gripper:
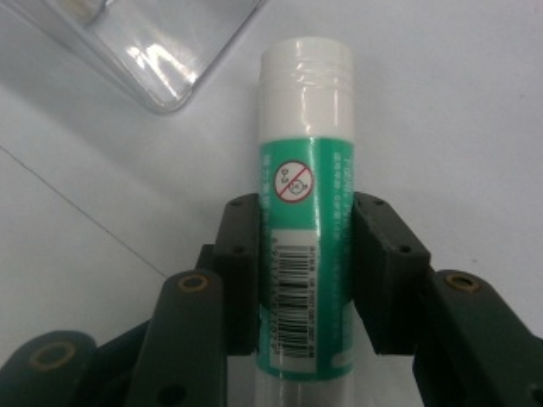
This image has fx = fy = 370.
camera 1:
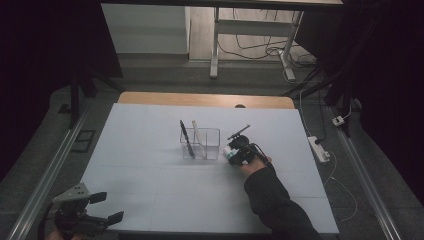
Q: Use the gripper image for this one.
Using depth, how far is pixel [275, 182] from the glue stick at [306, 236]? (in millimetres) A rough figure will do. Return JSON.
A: {"result_mm": 15}
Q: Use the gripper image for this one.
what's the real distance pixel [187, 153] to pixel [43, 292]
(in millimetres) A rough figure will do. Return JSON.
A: {"result_mm": 62}
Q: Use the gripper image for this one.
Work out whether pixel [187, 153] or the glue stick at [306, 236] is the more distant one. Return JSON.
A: {"result": "pixel [187, 153]"}
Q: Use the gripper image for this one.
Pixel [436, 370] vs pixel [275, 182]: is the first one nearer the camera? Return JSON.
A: {"result": true}
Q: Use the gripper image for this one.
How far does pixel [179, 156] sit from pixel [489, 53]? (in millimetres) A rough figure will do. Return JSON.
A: {"result_mm": 105}
